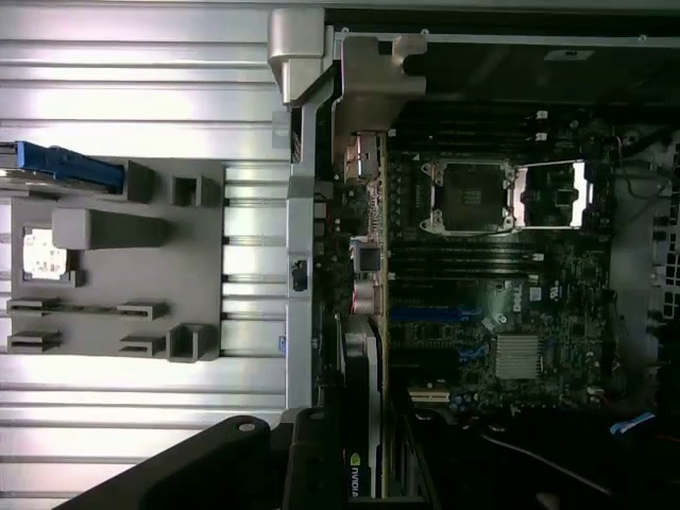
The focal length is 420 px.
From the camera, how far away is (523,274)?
41.8 cm

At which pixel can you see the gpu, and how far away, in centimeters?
(359, 414), 13.2 centimeters

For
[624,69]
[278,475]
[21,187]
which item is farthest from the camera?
[21,187]

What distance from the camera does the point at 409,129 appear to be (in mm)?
410

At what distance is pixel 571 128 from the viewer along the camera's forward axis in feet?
1.35

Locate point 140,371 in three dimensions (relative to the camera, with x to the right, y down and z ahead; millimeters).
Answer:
(-213, 120, 447)

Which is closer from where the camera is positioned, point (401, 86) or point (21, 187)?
point (401, 86)

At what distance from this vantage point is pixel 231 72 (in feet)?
1.39

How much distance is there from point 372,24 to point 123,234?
0.26 metres

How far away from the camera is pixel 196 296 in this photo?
1.435 ft

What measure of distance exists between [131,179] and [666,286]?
545 millimetres

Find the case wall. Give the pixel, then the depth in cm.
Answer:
[303, 190], 27.2 cm

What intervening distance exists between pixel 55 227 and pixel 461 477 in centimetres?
31.5

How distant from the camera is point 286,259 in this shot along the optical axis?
1.434 ft

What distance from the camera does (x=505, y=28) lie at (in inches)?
10.31

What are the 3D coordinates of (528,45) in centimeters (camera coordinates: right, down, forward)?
(12.3, -13.9, 26.7)

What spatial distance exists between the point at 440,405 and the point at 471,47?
325mm

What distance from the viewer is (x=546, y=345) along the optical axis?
1.391 ft

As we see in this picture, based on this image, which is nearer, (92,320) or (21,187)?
(21,187)
